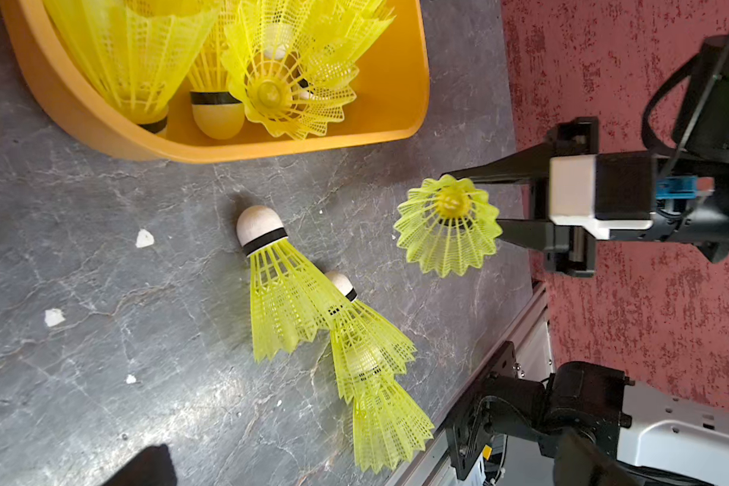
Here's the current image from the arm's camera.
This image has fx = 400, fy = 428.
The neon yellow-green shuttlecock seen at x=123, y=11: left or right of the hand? left
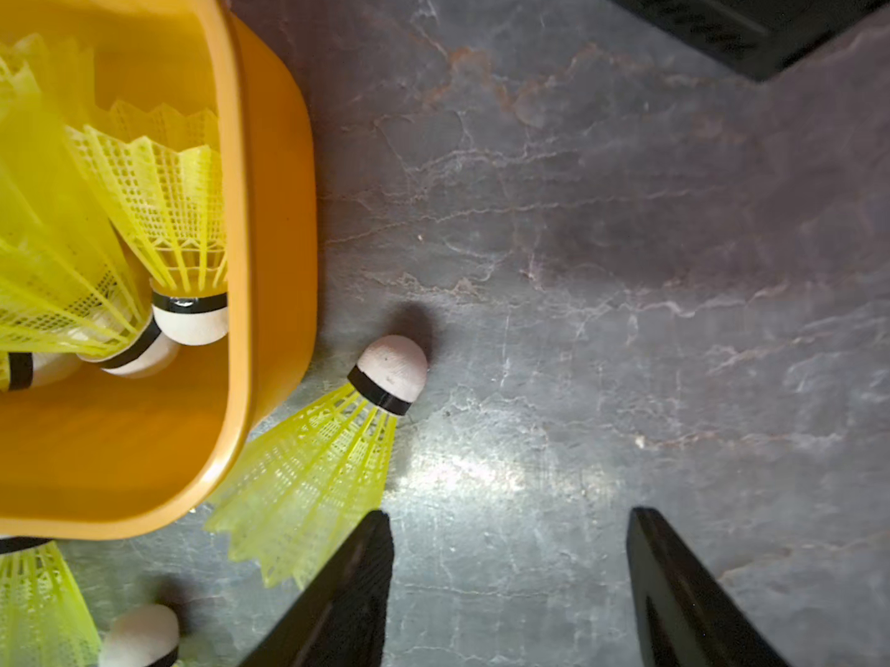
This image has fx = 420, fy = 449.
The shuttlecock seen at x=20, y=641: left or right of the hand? left
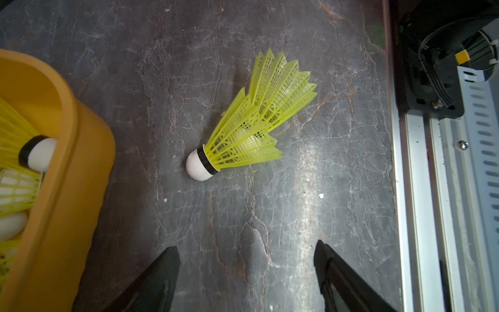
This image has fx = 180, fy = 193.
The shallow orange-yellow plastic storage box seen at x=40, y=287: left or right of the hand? left
